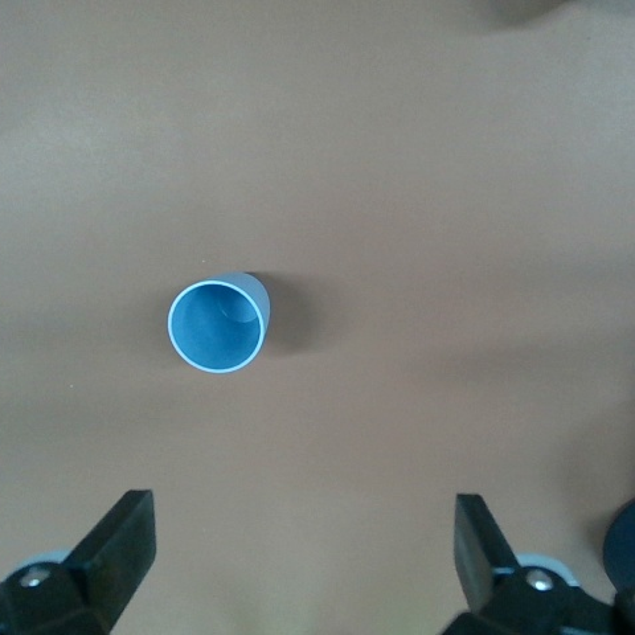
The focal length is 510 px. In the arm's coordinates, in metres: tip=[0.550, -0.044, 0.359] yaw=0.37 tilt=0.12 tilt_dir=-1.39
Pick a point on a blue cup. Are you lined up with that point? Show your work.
Blue cup: at (221, 314)
Where the gripper would land: (337, 295)
Offset right in the picture ≈ -0.116 m
Offset up in the picture ≈ -0.018 m
Picture right, in the arm's axes = (cos(yaw), sin(yaw)) = (cos(0.37), sin(0.37)) = (0.932, 0.362)
Picture up, in the arm's axes = (-sin(yaw), cos(yaw)) = (-0.362, 0.932)
Move = offset right × picture right + offset up × picture up = -0.116 × (0.932, 0.362) + (-0.018) × (-0.362, 0.932) = (-0.102, -0.059) m
Goal = tip + move = (0.550, -0.044) + (-0.102, -0.059) = (0.448, -0.103) m
Distance to move = √((-0.102)² + (-0.059)²) = 0.118 m
Lined up (within 0.02 m)? 0.118 ≥ 0.02, so no
